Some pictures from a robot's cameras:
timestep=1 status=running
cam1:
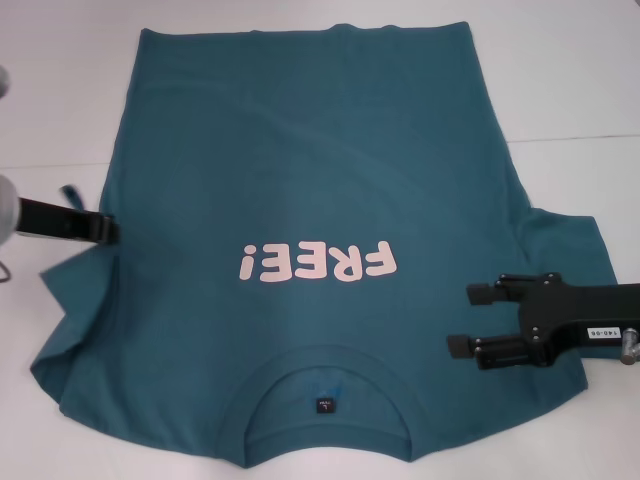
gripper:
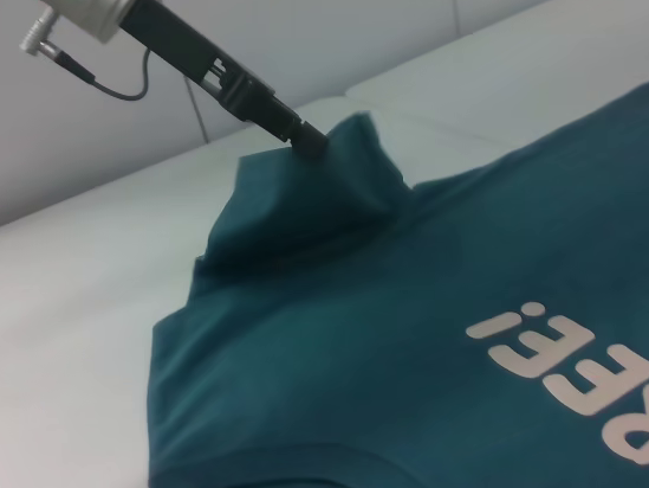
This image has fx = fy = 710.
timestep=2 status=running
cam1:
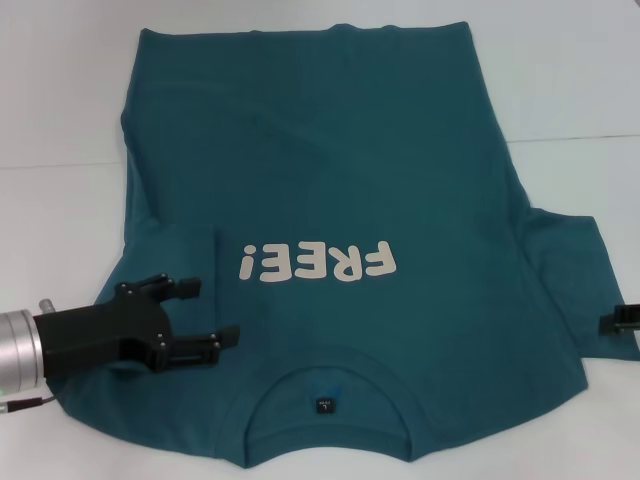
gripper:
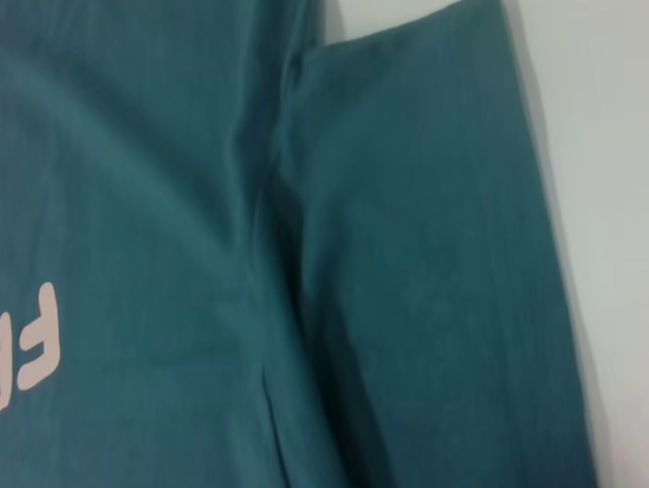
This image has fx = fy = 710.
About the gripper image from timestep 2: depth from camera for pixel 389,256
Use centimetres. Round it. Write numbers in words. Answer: Twenty-five centimetres.
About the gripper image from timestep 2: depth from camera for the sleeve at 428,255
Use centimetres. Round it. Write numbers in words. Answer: Twenty-four centimetres.
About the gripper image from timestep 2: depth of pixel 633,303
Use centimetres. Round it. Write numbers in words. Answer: Twenty centimetres.
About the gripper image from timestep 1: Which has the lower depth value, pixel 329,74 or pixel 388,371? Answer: Pixel 388,371.
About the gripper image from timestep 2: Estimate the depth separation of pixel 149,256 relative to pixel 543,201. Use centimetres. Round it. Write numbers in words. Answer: Ten centimetres.
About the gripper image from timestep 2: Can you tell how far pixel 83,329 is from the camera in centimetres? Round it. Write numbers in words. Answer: Thirty-three centimetres.
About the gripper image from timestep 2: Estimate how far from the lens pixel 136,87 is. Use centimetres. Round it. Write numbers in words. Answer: Thirty-five centimetres.
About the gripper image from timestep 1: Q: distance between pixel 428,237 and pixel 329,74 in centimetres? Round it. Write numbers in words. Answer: Forty-five centimetres.
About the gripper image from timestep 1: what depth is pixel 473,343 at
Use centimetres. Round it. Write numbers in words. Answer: Forty-two centimetres.
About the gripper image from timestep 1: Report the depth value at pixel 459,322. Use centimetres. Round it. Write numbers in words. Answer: Forty-five centimetres.
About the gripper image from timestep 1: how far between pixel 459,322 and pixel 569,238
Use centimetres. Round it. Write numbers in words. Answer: Eleven centimetres.
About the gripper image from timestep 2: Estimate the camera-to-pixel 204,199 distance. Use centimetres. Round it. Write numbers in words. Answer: Thirty centimetres.
